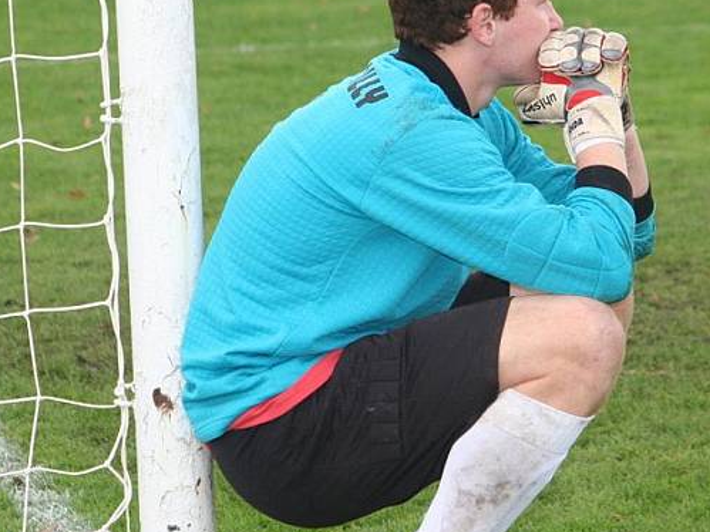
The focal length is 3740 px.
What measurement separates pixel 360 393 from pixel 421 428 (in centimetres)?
14

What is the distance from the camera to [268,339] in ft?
23.2

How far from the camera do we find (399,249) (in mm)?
7180

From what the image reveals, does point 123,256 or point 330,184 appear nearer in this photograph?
point 330,184

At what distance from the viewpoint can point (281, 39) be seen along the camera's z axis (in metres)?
24.3

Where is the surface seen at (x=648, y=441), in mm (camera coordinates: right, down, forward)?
(815, 489, 10379)

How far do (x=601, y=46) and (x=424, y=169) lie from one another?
715mm

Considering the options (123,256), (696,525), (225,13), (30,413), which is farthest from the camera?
(225,13)

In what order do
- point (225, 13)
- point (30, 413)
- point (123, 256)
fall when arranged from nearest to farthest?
point (30, 413)
point (123, 256)
point (225, 13)

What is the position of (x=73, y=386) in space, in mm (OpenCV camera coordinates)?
(-856, 365, 11379)

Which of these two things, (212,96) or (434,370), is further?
(212,96)

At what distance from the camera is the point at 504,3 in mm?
7300

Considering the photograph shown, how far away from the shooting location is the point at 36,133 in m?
18.7

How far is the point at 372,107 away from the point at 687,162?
10919 mm

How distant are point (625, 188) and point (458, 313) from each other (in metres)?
0.45

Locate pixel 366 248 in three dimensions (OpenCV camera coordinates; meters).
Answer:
(0.02, -0.03, 7.13)

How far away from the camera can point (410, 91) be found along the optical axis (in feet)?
23.2

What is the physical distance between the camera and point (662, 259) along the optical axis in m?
14.3

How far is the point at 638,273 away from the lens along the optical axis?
14.0 metres

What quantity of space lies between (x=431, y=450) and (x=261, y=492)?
37cm

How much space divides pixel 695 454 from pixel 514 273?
10.7 feet

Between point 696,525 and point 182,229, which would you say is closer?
point 182,229

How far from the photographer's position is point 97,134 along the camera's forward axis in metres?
19.1
